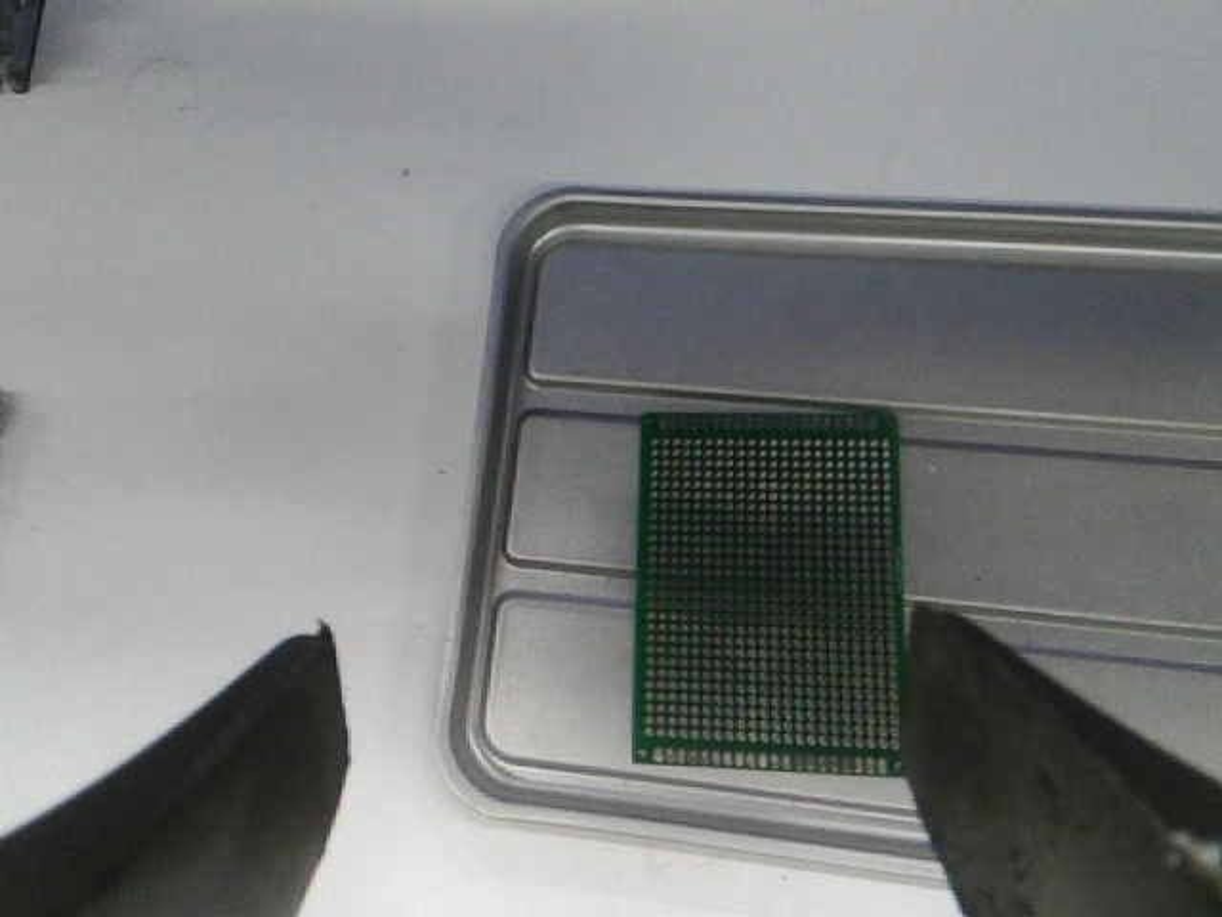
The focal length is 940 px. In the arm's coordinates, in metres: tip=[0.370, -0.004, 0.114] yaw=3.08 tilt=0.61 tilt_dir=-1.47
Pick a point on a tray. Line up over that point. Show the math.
Tray: pixel (575, 631)
Going straight down, the gripper lands at: (680, 681)
Error right in the image ≈ -0.025 m
Error up in the image ≈ 0.011 m
Image right, in the arm's axes = (cos(yaw), sin(yaw)) = (cos(3.08), sin(3.08)) = (-0.998, 0.062)
Image up, in the arm's axes = (-sin(yaw), cos(yaw)) = (-0.062, -0.998)
Move = error right × image right + error up × image up = -0.025 × (-0.998, 0.062) + 0.011 × (-0.062, -0.998) = (0.024, -0.013) m
Goal = tip + move = (0.370, -0.004) + (0.024, -0.013) = (0.394, -0.017) m
Distance to move = √(0.024² + (-0.013)²) = 0.027 m
Already lined up (within 0.02 m)? 0.027 ≥ 0.02, so no
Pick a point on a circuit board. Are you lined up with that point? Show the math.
Circuit board: pixel (768, 589)
Going straight down, the gripper lands at: (680, 681)
Error right in the image ≈ 0.021 m
Error up in the image ≈ 0.020 m
Image right, in the arm's axes = (cos(yaw), sin(yaw)) = (cos(3.08), sin(3.08)) = (-0.998, 0.062)
Image up, in the arm's axes = (-sin(yaw), cos(yaw)) = (-0.062, -0.998)
Move = error right × image right + error up × image up = 0.021 × (-0.998, 0.062) + 0.020 × (-0.062, -0.998) = (-0.022, -0.019) m
Goal = tip + move = (0.370, -0.004) + (-0.022, -0.019) = (0.348, -0.023) m
Distance to move = √((-0.022)² + (-0.019)²) = 0.029 m
Lined up (within 0.02 m)? 0.029 ≥ 0.02, so no
